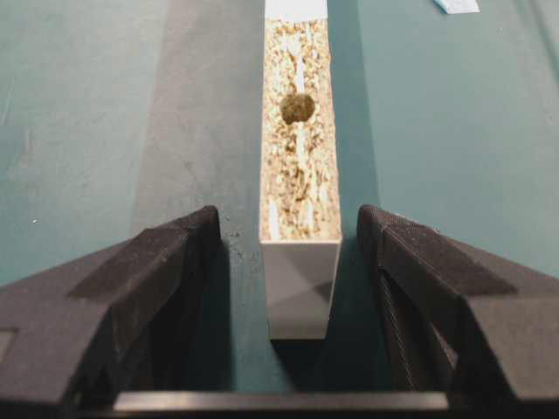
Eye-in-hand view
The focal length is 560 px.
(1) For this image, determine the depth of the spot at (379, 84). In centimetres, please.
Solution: 21.9 cm.
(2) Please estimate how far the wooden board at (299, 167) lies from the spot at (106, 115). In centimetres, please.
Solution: 11.8 cm.
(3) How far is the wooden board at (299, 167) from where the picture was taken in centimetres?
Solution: 12.2 cm.
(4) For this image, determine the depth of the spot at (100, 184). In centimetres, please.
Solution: 19.7 cm.
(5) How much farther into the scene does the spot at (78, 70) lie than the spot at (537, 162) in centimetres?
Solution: 3.0 cm.
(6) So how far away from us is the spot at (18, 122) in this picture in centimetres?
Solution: 21.3 cm.
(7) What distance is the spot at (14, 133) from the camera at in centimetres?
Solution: 21.0 cm.
